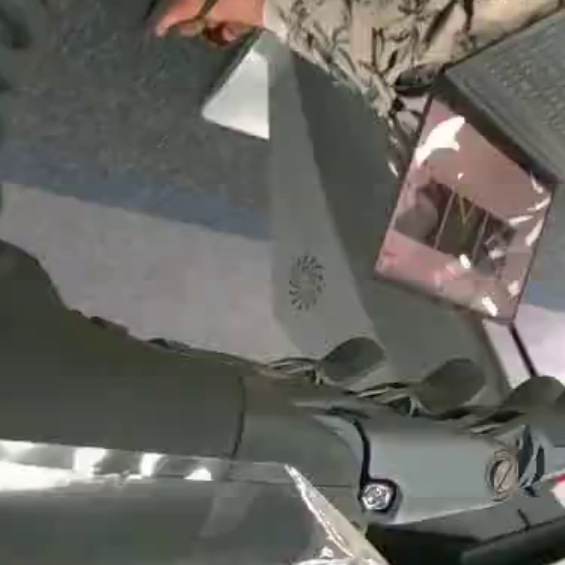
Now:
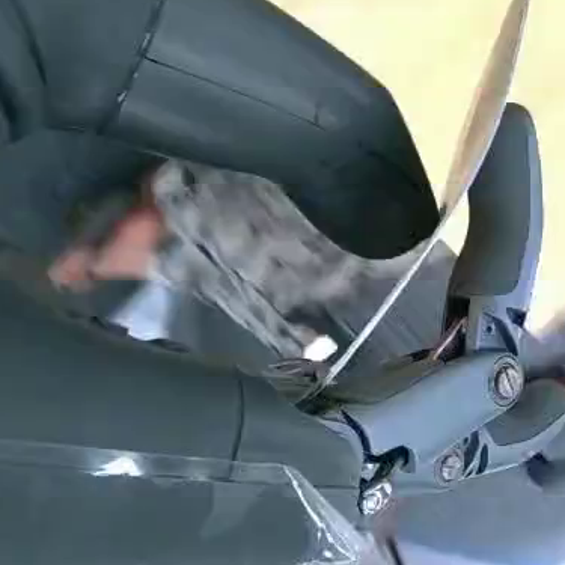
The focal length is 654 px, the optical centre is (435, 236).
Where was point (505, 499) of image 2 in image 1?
out of view
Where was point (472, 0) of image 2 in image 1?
out of view
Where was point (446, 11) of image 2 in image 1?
out of view
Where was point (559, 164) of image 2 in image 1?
out of view
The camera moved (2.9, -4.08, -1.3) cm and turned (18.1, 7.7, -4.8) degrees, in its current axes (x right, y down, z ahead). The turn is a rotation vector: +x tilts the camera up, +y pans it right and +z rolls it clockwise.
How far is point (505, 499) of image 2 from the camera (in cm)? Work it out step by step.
Match in image 1: out of view, so can't triangulate
Estimated depth ~ 273.7 cm
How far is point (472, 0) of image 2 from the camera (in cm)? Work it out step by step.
Match in image 1: out of view, so can't triangulate
Estimated depth ~ 35.5 cm
